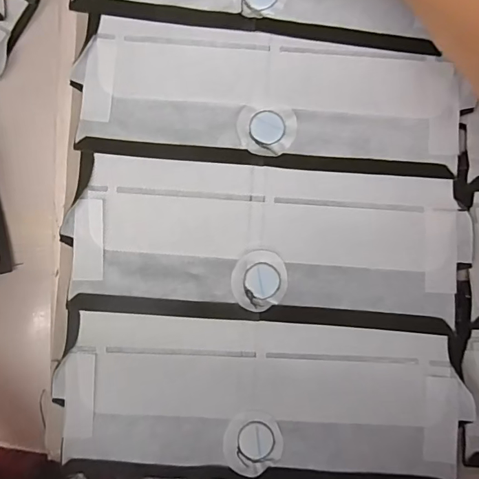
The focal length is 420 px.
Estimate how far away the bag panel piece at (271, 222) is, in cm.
25.7
